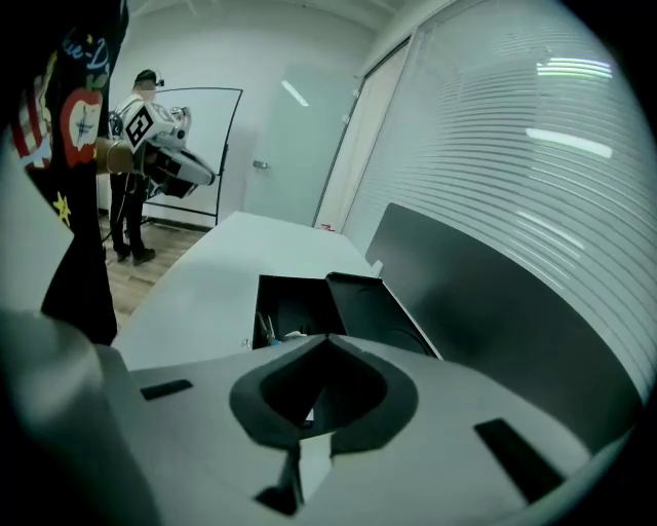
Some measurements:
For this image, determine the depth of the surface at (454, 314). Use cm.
That's 25.9 cm.
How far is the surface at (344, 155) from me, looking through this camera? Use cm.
Somewhere near 150.8 cm.
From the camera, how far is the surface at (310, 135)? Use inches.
It's about 54.9 in away.
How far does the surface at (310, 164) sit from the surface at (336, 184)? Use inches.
Somewhere around 14.3 in.
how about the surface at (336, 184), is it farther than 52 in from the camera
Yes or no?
yes
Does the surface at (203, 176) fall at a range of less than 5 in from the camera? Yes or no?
no
